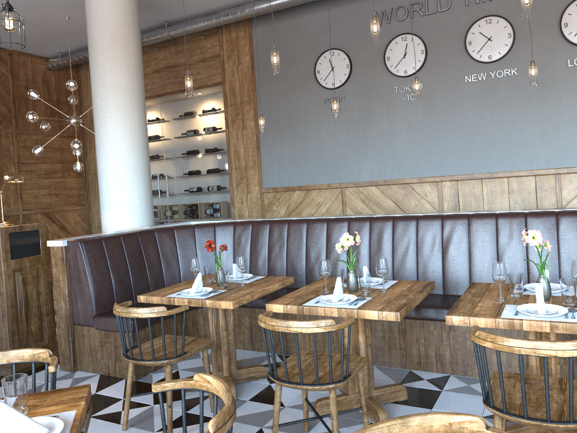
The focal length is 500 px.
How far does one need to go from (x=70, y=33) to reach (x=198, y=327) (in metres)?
5.46

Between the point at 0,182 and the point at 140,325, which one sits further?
the point at 0,182

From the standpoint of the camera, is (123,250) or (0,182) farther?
(0,182)

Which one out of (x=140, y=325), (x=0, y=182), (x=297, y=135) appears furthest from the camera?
(x=0, y=182)

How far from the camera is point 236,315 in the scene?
15.2ft

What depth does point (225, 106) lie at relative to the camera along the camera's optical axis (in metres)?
7.86

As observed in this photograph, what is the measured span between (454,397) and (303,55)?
5.19 m

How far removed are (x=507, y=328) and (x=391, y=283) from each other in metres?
1.07

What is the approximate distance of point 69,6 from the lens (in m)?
6.66

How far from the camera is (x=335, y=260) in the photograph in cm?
462

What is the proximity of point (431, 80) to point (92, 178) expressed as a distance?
6.44 m

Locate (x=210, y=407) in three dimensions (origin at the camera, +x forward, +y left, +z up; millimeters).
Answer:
(3445, 538, -1463)

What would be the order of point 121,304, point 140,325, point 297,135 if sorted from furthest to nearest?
1. point 297,135
2. point 140,325
3. point 121,304

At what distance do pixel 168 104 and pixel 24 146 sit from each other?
8.35ft

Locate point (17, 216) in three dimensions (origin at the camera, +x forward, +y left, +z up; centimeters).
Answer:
(830, 450, -36)

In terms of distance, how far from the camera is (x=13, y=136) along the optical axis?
8302 mm

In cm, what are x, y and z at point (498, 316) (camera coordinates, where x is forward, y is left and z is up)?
(249, -105, -61)

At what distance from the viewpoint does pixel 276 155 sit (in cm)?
749

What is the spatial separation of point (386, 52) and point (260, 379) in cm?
453

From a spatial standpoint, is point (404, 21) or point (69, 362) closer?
point (69, 362)

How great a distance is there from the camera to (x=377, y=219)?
4.50 m

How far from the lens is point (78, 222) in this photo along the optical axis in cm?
932

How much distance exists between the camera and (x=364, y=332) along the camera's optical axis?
10.5 feet
